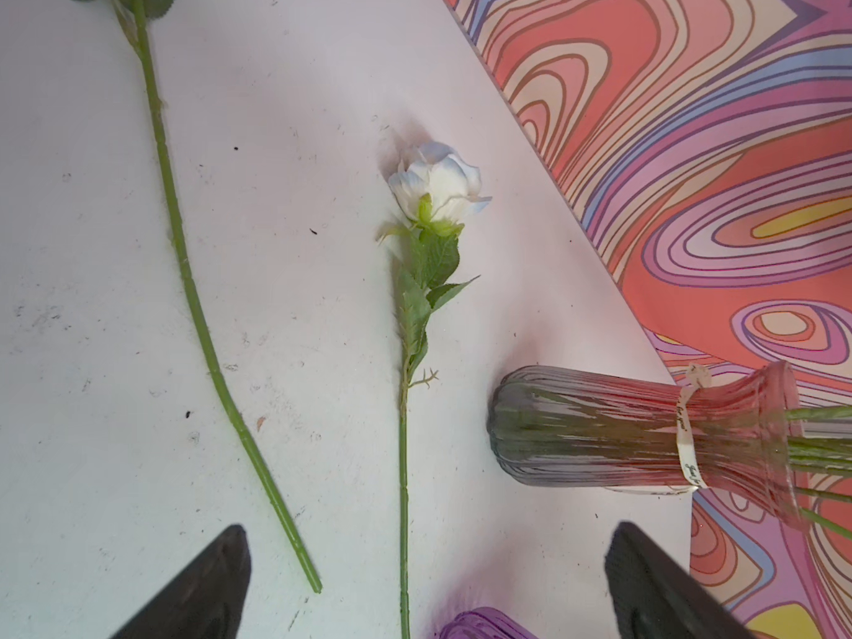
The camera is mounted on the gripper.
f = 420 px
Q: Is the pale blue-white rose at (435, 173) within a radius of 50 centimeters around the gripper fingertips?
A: Yes
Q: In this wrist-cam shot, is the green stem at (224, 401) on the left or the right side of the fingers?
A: Left!
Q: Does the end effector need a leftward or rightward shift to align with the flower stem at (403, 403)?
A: Should be left.
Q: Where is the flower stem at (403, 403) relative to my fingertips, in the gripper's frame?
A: It's 1.7 centimeters to the left, 11.1 centimeters down and 19.3 centimeters forward in the gripper's frame.
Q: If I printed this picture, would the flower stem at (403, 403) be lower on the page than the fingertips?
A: No.
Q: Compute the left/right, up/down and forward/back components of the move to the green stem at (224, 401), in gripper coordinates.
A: Measured from the fingertips in gripper coordinates, the green stem at (224, 401) lies 11.1 centimeters to the left, 5.6 centimeters down and 12.6 centimeters forward.
